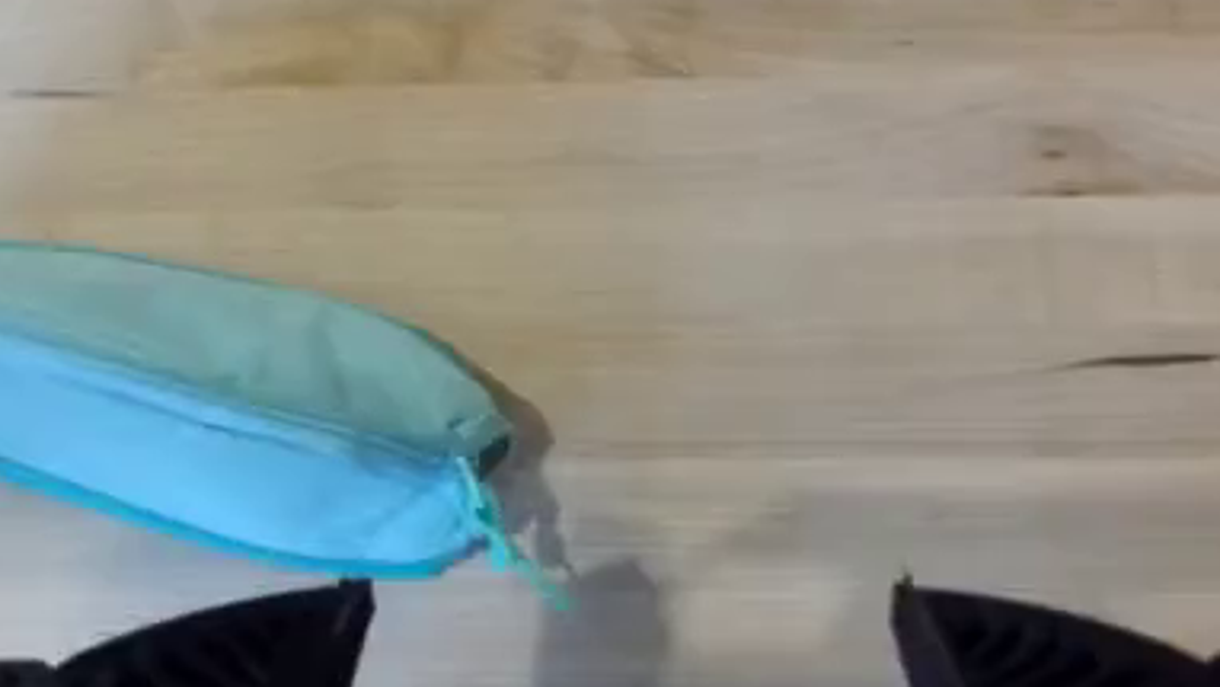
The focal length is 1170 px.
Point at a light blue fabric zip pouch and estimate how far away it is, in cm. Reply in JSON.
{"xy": [212, 404], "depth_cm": 32.4}
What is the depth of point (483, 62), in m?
0.424
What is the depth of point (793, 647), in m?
0.404
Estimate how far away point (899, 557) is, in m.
0.404
